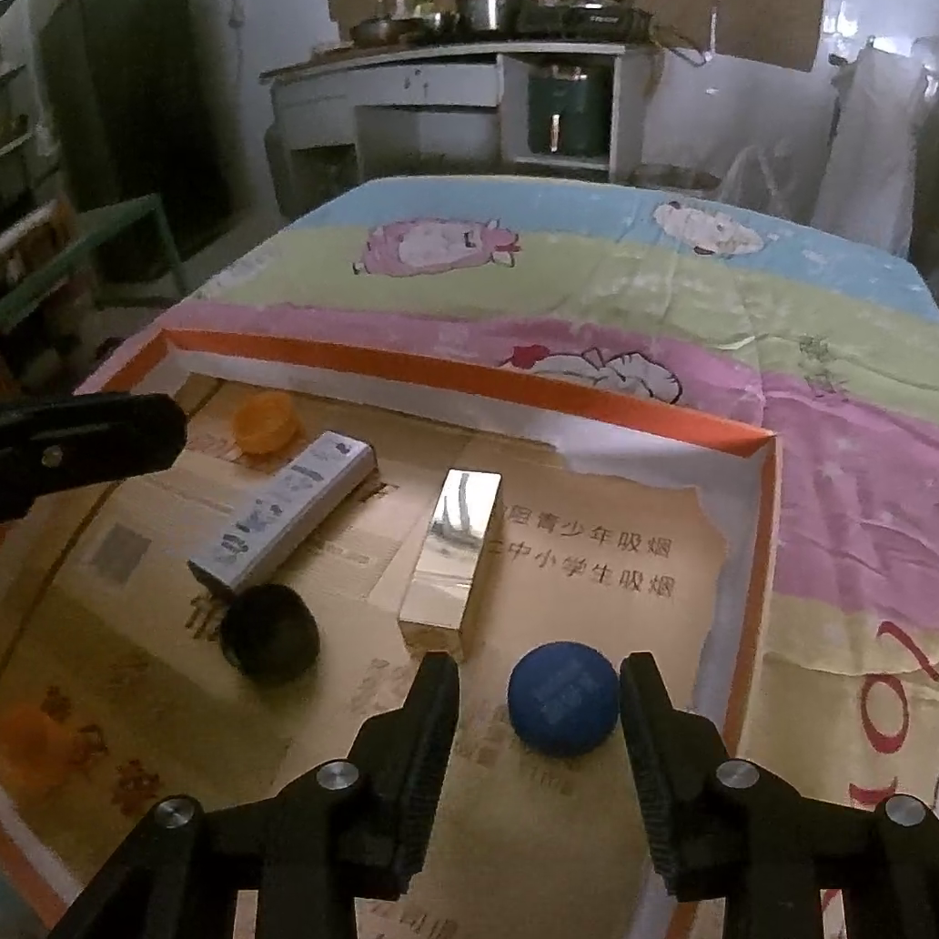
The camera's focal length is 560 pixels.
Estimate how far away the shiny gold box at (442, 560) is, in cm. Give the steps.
Real size ~ 1.8 cm
Opposite edges: (418, 555), (478, 568)
Apparent size = sqrt((478 - 418)**2 + (568 - 555)**2) = 61 px
Distance from the camera = focal length * real size / apparent size = 560 * 1.8 / 61 = 16.5 cm
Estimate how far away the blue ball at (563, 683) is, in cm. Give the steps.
Real size ~ 3.0 cm
Opposite edges: (563, 641), (563, 758)
Apparent size = 758 - 641 = 117 px
Distance from the camera = focal length * real size / apparent size = 560 * 3.0 / 117 = 14.4 cm
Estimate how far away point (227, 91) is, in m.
1.718
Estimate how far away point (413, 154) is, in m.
1.634
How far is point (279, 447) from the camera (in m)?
0.218
